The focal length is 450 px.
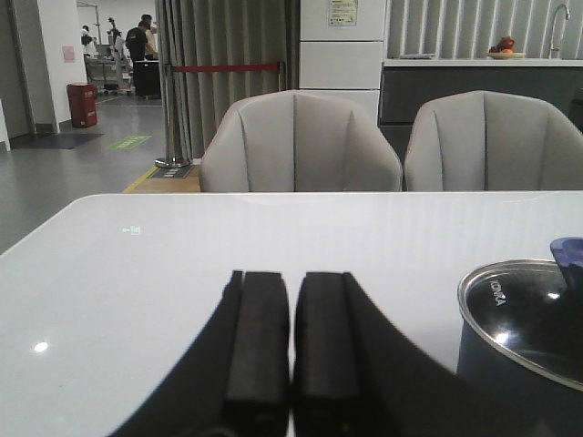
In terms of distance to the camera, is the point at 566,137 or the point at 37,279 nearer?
the point at 37,279

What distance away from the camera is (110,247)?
0.633m

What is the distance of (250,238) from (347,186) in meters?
0.503

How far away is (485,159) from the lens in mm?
1178

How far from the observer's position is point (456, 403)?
68 mm

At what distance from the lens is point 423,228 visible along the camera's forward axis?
2.325 ft

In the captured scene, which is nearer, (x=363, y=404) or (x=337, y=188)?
(x=363, y=404)

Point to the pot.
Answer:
[519, 338]

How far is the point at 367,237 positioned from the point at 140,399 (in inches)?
15.86

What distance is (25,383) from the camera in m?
0.379

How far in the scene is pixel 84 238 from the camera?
25.93 inches

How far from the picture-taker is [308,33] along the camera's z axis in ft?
10.125

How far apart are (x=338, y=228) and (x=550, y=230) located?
1.072ft

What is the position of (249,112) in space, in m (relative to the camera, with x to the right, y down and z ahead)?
(-0.108, -0.215, 1.116)

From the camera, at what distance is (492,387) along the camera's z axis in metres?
0.302

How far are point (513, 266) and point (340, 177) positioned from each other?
29.66 inches

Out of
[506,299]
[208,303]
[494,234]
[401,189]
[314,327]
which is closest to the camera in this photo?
[314,327]

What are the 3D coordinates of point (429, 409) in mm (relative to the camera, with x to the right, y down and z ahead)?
(20, 31, 66)
